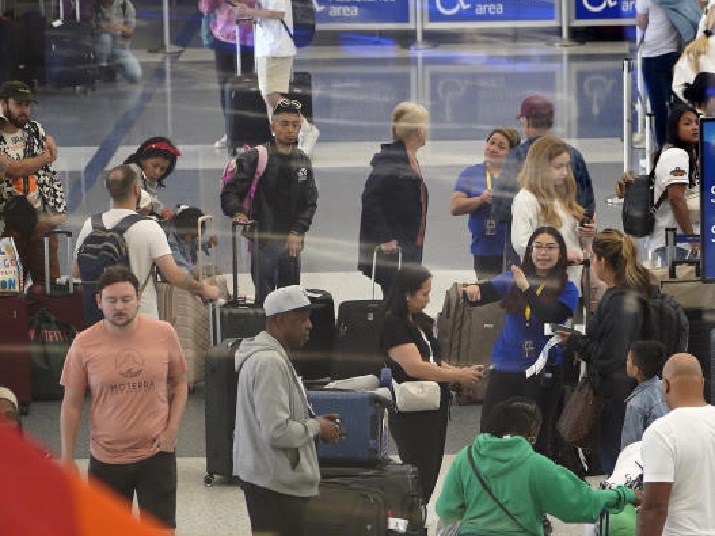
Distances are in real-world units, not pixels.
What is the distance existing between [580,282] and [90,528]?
16.0m

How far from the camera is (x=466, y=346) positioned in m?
17.3

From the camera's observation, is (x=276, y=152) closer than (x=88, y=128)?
Yes

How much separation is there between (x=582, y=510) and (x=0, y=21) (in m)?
25.5

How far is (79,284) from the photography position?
1908 centimetres

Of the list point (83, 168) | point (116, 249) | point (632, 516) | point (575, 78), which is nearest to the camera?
point (632, 516)

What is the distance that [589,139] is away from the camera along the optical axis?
30860 millimetres

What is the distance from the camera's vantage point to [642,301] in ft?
49.4

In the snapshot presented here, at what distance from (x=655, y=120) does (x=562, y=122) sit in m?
5.53

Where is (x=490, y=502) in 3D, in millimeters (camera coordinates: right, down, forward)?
(438, 773, 11727)

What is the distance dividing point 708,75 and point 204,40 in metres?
17.9

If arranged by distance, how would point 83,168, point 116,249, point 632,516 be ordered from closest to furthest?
point 632,516 → point 116,249 → point 83,168

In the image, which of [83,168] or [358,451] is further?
[83,168]

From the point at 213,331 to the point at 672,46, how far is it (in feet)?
27.3

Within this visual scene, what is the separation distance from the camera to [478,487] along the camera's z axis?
11752 millimetres

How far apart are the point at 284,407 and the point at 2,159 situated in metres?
6.76

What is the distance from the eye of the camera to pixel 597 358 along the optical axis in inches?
588

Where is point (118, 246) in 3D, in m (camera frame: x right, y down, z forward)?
(-1.14, -0.10, 16.99)

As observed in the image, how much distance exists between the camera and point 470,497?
11.8m

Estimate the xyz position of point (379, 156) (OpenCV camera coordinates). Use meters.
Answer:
(0.12, -0.61, 19.43)

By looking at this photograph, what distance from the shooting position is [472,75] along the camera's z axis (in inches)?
1499

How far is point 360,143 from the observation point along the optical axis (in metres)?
31.1

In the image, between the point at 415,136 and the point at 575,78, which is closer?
the point at 415,136
